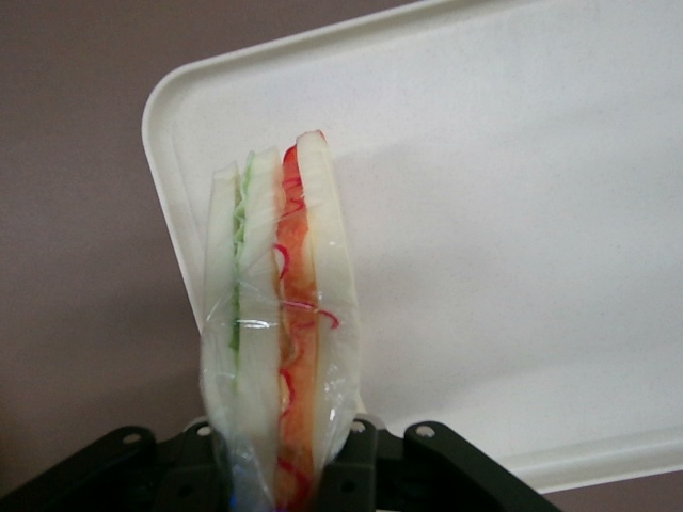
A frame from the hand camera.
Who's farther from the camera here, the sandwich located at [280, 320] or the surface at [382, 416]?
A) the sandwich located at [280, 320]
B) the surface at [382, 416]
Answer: B
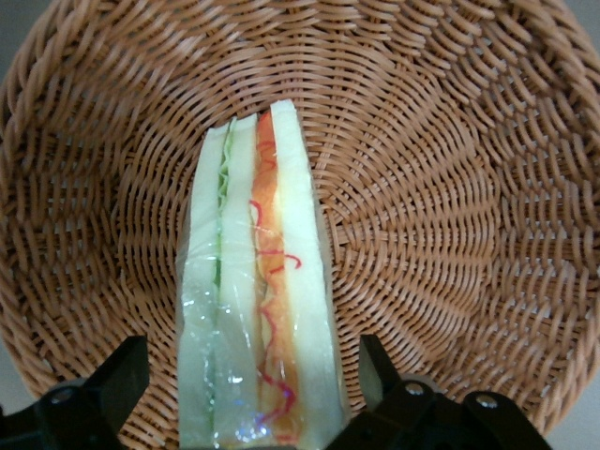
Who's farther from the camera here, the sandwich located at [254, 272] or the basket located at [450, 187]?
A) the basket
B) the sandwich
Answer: A
